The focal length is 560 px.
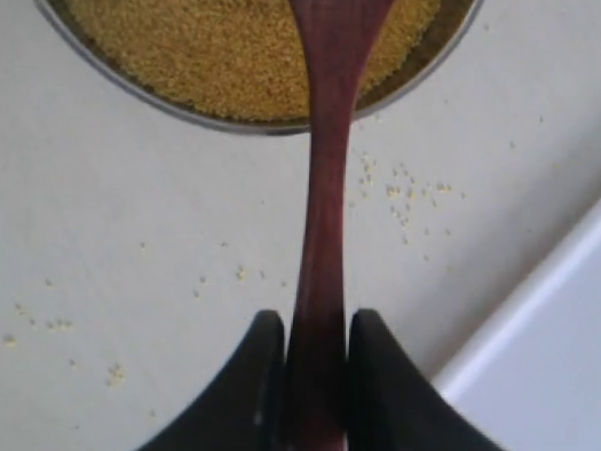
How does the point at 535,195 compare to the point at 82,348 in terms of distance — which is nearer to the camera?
the point at 82,348

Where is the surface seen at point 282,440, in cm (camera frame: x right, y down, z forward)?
(-0.3, 3.6, 9.8)

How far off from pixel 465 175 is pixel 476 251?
3.3 centimetres

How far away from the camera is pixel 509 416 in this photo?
248 mm

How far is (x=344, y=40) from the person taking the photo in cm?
10.8

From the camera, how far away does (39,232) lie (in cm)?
20.8

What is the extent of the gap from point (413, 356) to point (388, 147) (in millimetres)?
89

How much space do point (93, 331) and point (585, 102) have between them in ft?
0.733

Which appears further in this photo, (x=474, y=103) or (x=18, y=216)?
(x=474, y=103)

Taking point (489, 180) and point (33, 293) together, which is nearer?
point (33, 293)

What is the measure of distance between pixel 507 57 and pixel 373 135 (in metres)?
0.068

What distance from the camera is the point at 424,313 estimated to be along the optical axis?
0.238 meters

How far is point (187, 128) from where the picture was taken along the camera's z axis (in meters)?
0.214

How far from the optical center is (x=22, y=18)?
199mm

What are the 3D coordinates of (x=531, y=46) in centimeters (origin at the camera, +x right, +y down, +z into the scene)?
(9.8, -7.6, 23.6)

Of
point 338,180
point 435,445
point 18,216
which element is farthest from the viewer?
point 18,216

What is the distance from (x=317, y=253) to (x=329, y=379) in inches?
0.87

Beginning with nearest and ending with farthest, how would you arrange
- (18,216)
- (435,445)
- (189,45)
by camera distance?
1. (435,445)
2. (189,45)
3. (18,216)

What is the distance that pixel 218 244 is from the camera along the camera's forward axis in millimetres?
220

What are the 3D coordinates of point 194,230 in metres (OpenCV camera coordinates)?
(-0.041, 0.002, 0.218)

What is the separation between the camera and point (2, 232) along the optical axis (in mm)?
206

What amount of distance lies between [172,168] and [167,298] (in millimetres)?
49

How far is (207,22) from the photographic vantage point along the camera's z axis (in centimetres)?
16.9
